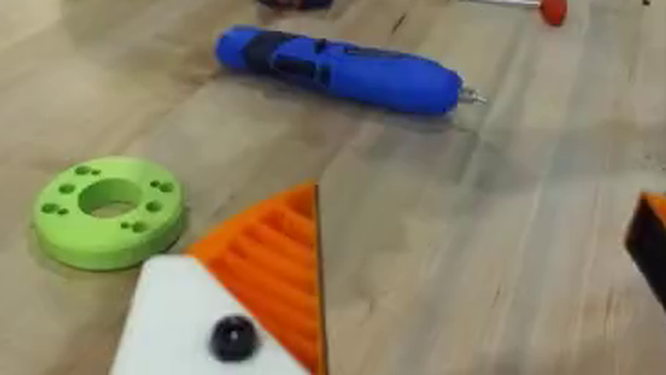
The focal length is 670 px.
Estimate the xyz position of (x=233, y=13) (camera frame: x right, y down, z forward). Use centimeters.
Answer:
(-10.1, -17.6, 67.2)

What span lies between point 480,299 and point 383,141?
16.5cm

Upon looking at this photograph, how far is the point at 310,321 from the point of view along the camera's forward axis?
0.146 m

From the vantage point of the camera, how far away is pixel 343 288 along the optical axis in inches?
15.23

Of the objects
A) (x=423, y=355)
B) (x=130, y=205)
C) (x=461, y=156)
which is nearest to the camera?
(x=423, y=355)

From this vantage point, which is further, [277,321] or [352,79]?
[352,79]

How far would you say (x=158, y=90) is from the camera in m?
0.545

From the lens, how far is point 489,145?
0.519 metres

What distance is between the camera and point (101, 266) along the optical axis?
375 mm

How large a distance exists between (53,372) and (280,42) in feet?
1.049

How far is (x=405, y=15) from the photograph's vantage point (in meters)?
0.700

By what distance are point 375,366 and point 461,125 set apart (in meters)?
0.253

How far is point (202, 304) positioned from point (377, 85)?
40.0cm

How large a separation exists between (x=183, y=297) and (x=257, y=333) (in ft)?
0.068

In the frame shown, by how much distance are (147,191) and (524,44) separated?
0.426m

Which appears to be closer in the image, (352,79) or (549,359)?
(549,359)

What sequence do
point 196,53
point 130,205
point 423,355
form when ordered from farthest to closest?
point 196,53
point 130,205
point 423,355

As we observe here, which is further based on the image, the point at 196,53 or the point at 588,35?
the point at 588,35

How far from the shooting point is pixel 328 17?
0.685m

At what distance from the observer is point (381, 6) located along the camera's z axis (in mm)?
717

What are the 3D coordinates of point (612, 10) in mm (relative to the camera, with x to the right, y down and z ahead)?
(314, -200, 756)

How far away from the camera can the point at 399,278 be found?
396 millimetres

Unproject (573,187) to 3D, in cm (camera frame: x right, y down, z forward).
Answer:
(17.3, 0.0, 48.3)
